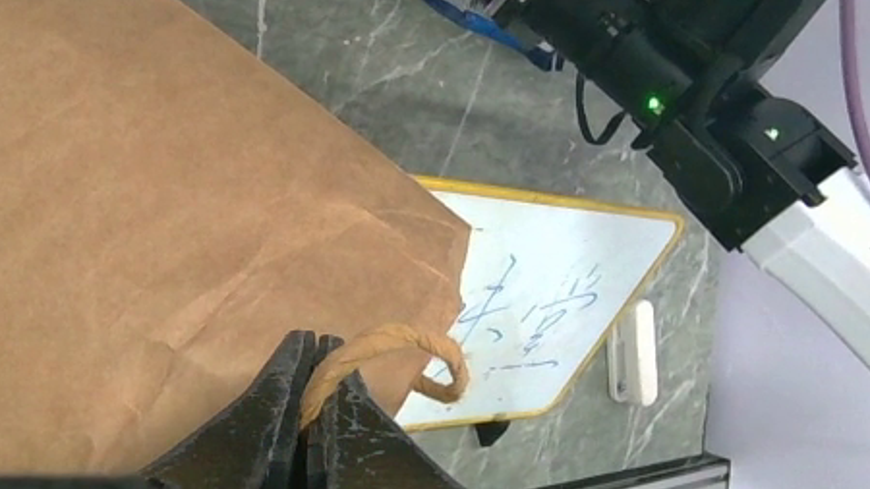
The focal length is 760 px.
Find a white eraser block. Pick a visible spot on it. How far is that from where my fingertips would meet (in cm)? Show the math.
Where the fingertips would meet: pixel (356, 354), depth: about 14.9 cm
White eraser block: pixel (627, 350), depth: about 72.1 cm
Ahead = object depth - fingertip depth = 72.1 - 14.9 = 57.2 cm
Right of the fingertips: about 26.4 cm
Down from the fingertips: about 6.9 cm
Distance = sqrt(ahead^2 + right^2 + down^2) = sqrt(57.2^2 + 26.4^2 + 6.9^2) = 63.4 cm
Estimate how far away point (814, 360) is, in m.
0.814
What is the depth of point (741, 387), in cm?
88.1
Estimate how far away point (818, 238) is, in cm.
39.4
